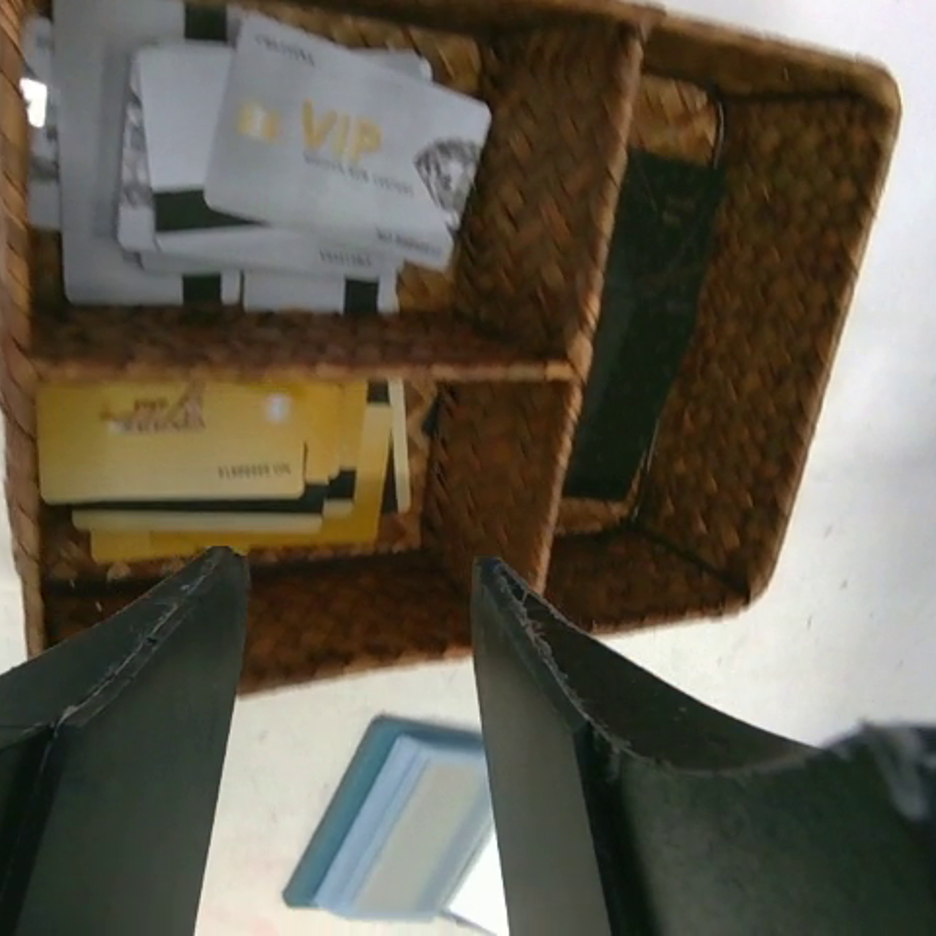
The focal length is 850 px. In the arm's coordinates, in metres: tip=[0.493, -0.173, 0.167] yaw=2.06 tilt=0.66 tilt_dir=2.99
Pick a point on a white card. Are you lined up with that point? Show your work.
White card: pixel (344, 155)
Spot straight below the gripper: (186, 385)
Error right in the image ≈ 0.052 m
Error up in the image ≈ 0.068 m
Image right, in the arm's axes = (cos(yaw), sin(yaw)) = (cos(2.06), sin(2.06)) = (-0.470, 0.883)
Image up, in the arm's axes = (-sin(yaw), cos(yaw)) = (-0.883, -0.470)
Move = error right × image right + error up × image up = 0.052 × (-0.470, 0.883) + 0.068 × (-0.883, -0.470) = (-0.084, 0.014) m
New position = tip + move = (0.493, -0.173) + (-0.084, 0.014) = (0.409, -0.159) m
Length of the move = √((-0.084)² + 0.014²) = 0.085 m
Lined up (within 0.02 m)? 0.085 ≥ 0.02, so no
